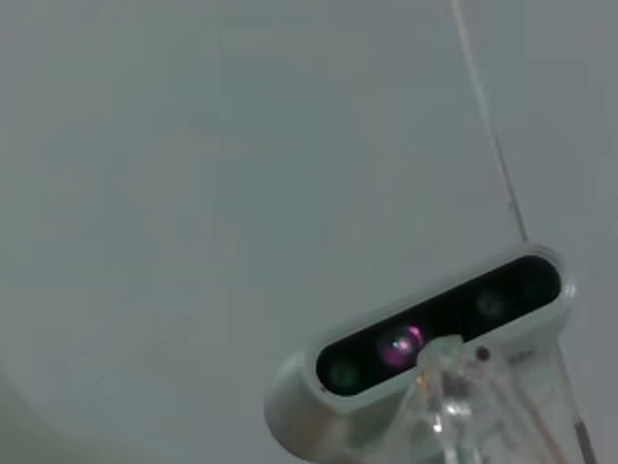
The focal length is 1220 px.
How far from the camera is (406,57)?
0.672 m

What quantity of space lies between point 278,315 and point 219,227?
0.058 metres

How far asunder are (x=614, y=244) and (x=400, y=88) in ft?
0.463

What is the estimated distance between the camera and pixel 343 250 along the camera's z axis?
67.4cm

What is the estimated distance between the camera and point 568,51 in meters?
0.670

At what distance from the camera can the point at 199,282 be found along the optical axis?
2.221 feet

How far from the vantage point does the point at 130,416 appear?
67.9 centimetres

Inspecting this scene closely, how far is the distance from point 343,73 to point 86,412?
236 mm

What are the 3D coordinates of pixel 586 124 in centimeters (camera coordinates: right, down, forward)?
(14.7, -5.7, 67.0)

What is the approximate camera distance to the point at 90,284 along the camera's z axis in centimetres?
67.9

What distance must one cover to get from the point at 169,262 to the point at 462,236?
0.161 metres

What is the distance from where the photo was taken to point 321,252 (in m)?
0.675

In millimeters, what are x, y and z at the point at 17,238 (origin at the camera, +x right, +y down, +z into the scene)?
(-164, 3, 680)

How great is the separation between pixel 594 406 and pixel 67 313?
0.292 metres

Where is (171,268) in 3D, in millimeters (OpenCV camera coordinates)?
(-76, 20, 677)

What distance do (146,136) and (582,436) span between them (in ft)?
0.942

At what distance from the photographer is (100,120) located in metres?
0.678

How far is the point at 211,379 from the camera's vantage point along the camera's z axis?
67.8 centimetres
